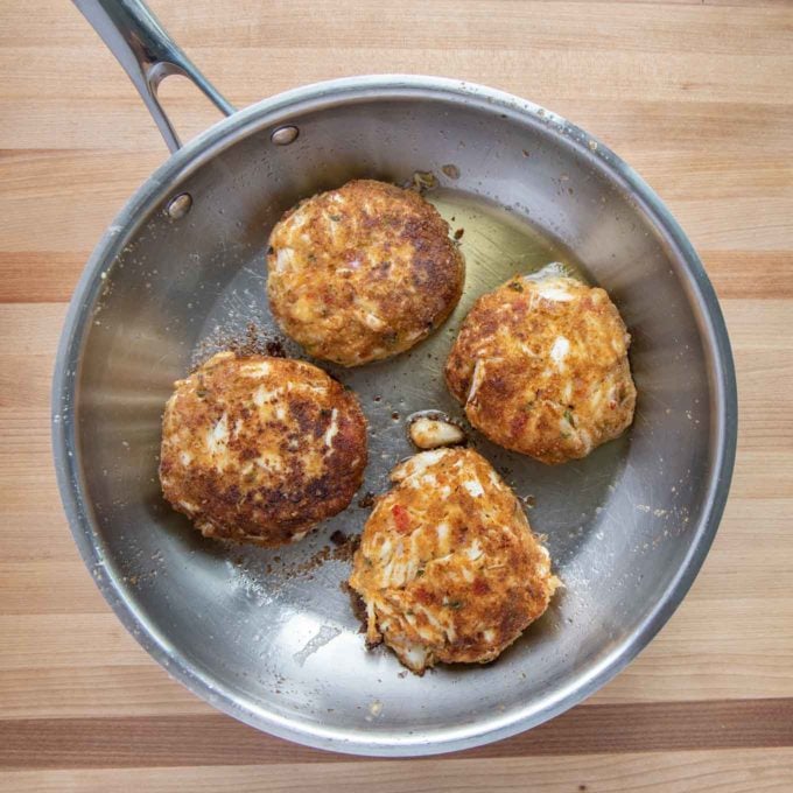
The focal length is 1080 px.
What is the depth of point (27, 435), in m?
0.477
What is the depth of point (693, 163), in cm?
48.4
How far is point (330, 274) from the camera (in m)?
0.445
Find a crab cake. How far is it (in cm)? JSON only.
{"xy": [449, 563], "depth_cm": 43.1}
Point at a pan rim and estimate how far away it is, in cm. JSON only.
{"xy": [205, 154], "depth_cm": 43.2}
